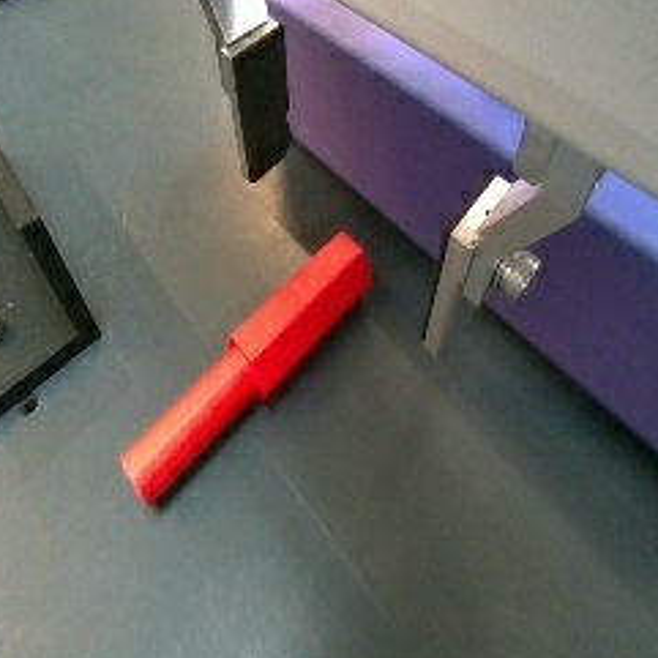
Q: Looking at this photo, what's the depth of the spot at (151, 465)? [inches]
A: 5.1 in.
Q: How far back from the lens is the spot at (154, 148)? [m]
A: 0.224 m.
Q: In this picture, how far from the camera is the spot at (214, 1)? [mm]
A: 139 mm.
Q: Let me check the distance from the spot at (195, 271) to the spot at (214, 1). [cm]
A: 8.1 cm.
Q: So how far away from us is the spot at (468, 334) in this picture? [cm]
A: 17.0 cm.
